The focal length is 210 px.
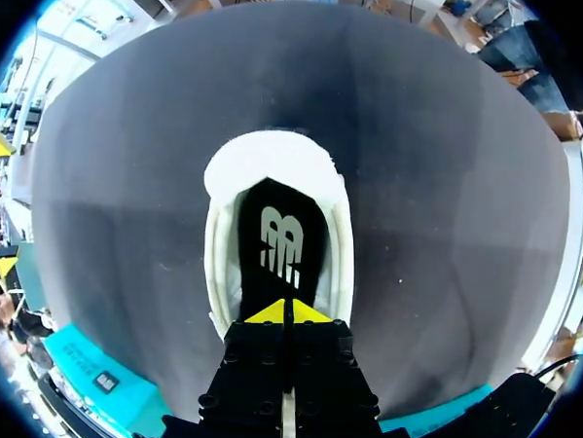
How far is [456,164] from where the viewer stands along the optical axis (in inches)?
6.49

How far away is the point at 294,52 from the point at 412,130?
5.75 inches

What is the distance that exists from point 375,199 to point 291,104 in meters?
0.117

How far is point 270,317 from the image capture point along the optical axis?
0.095 meters

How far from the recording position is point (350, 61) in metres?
0.162

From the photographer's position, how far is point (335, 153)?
6.87 inches

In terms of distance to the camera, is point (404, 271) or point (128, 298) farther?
point (128, 298)

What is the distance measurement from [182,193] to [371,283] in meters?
0.210

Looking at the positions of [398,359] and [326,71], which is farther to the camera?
[398,359]

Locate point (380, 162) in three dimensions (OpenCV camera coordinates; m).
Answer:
(0.081, -0.053, 0.172)

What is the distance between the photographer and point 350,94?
0.548 ft

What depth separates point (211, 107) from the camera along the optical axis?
0.177 meters

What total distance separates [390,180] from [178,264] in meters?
0.232

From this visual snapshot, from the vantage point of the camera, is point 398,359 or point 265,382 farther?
point 398,359

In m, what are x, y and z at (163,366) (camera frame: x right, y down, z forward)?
(-0.212, 0.243, 0.224)

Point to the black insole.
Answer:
(280,241)

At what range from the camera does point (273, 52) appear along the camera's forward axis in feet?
0.544

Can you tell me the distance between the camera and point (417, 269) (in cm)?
18.0
